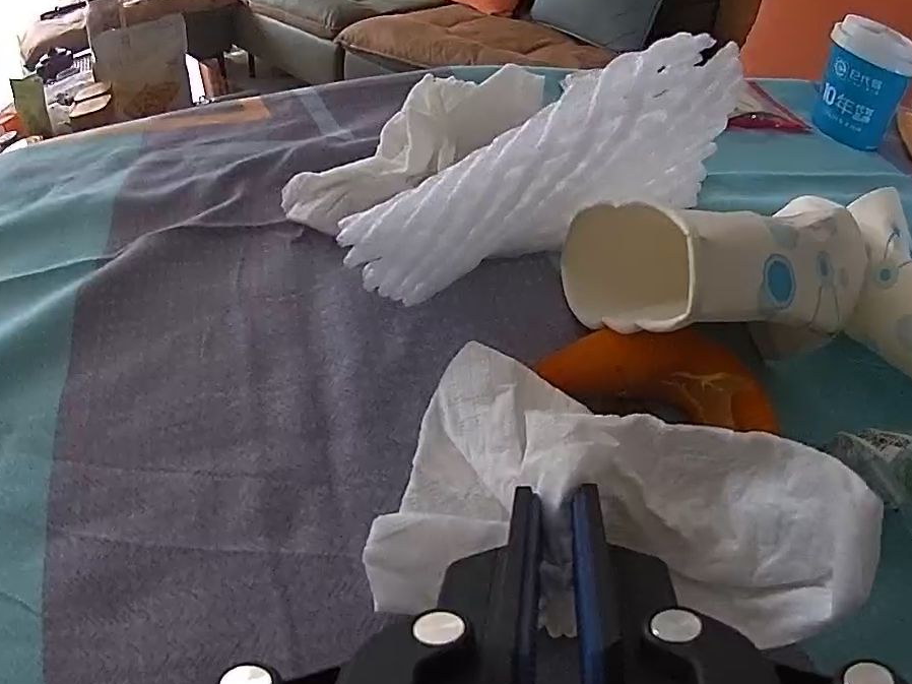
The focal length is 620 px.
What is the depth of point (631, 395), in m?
0.154
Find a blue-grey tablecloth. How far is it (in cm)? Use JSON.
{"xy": [87, 351], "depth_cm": 15.6}
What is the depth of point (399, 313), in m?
0.187
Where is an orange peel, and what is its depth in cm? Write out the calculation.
Location: (678, 381)
Edge pixels: (543, 358), (761, 386)
Size in pixels = √((761 − 543)² + (386 − 358)²) = 220 px
True size ≈ 5.8 cm
Depth = focal length × true size / size in pixels = 620 × 5.8 / 220 = 16.3 cm
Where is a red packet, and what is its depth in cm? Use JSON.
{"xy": [765, 117], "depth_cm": 34.3}
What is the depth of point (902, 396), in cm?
18.9
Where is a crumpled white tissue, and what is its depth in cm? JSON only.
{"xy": [678, 503], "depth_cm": 12.2}
